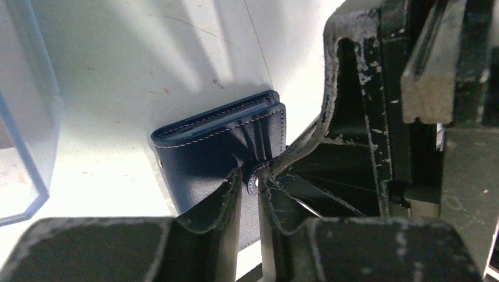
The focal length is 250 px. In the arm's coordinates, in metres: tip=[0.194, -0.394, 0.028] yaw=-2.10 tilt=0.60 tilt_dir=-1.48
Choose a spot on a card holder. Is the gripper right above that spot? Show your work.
Card holder: at (231, 137)
Spot straight below the gripper: (234, 157)
Offset right in the picture ≈ -0.007 m
Offset up in the picture ≈ 0.024 m
Picture right, in the arm's axes = (cos(yaw), sin(yaw)) = (cos(-2.10), sin(-2.10)) = (-0.505, -0.863)
Picture up, in the arm's axes = (-sin(yaw), cos(yaw)) = (0.863, -0.505)
Move = offset right × picture right + offset up × picture up = -0.007 × (-0.505, -0.863) + 0.024 × (0.863, -0.505) = (0.024, -0.006) m
Goal = tip + move = (0.194, -0.394) + (0.024, -0.006) = (0.218, -0.400) m
Length of the move = √(0.024² + (-0.006)²) = 0.025 m
Lined up (within 0.02 m)? 0.025 ≥ 0.02, so no
